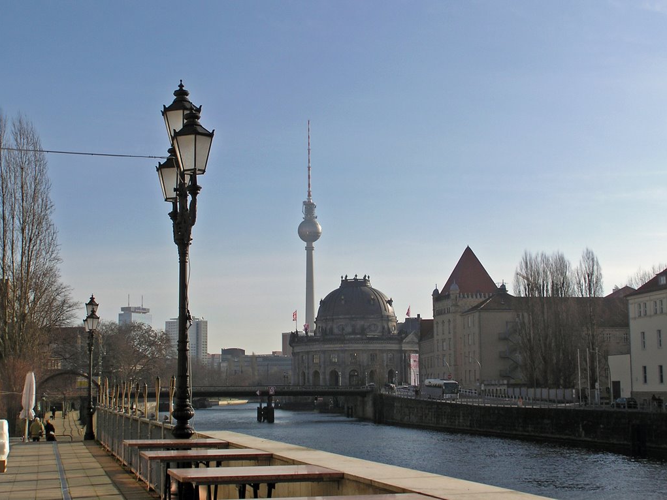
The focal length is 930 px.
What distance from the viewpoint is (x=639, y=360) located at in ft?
215

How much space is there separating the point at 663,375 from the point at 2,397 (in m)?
41.6

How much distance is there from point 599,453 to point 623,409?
423 cm

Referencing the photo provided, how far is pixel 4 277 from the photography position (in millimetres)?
47307

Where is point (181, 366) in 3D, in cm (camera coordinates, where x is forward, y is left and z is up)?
(1360, 223, -171)

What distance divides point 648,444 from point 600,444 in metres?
5.17

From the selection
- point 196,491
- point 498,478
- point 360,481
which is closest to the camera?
point 360,481

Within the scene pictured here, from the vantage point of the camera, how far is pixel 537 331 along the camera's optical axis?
7994 cm

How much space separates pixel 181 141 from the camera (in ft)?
44.2

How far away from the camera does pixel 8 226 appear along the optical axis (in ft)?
157

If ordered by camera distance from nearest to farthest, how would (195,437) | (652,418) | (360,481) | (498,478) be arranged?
(360,481), (195,437), (498,478), (652,418)

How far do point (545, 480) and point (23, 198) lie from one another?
1161 inches

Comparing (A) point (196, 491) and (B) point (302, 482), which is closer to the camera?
(B) point (302, 482)

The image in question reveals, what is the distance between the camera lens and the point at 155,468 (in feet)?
50.1

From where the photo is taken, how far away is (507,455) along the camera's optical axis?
52.9 meters

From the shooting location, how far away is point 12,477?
18029 millimetres

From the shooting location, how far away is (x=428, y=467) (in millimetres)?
48627

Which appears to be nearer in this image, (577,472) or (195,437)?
(195,437)

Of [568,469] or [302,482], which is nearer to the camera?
[302,482]

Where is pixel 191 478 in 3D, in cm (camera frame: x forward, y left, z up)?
(921, 141, -227)

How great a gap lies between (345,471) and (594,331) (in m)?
71.4

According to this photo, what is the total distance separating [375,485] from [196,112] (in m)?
7.19

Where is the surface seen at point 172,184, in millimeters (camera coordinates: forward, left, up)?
(15460, 2672, 1092)
